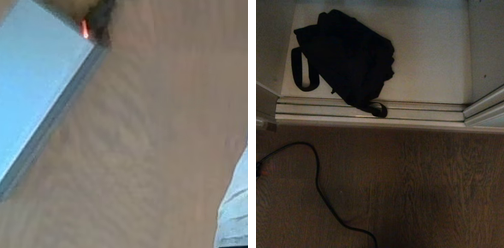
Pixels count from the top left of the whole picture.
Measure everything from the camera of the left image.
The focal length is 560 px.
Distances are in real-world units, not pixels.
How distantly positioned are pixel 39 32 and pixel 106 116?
12.0 cm

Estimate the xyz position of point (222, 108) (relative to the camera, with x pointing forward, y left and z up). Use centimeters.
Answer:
(63.2, -11.2, 1.8)

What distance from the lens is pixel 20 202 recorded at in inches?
27.80

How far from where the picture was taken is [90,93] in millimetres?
676

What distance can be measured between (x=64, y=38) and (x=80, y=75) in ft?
0.15

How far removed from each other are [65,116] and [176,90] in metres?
0.13

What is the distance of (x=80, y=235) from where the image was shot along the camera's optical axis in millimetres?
686

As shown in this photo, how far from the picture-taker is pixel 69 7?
0.68 m

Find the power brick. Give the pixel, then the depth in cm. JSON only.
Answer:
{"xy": [7, 99], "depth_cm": 64.0}

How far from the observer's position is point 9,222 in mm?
712

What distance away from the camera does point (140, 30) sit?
657mm

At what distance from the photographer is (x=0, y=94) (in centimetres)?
64.3

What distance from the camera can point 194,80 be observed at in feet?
2.10

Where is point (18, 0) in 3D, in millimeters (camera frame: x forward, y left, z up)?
(639, 110, 135)

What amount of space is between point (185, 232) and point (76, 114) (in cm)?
18.6
